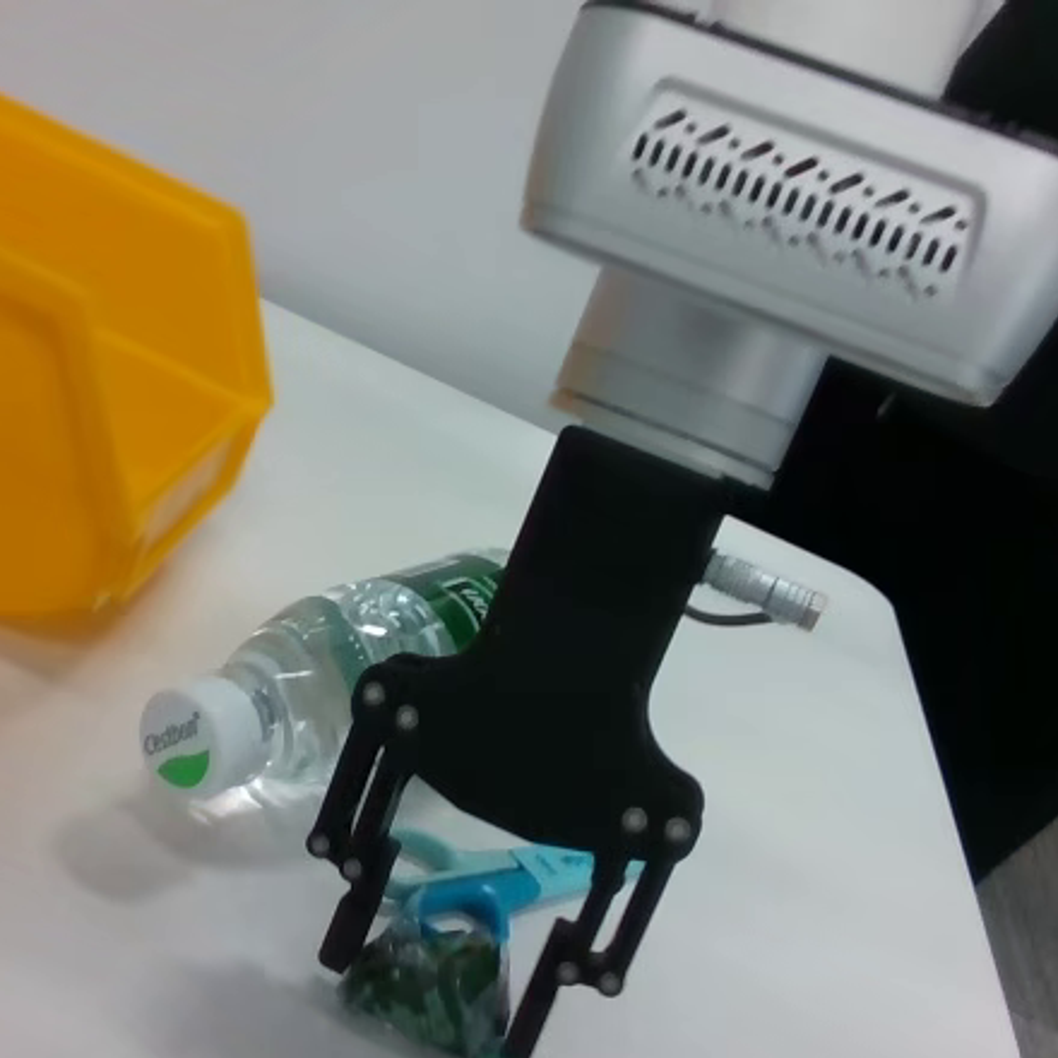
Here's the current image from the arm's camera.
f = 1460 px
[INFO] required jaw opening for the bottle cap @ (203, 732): 3.2 cm
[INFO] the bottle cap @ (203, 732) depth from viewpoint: 39.0 cm
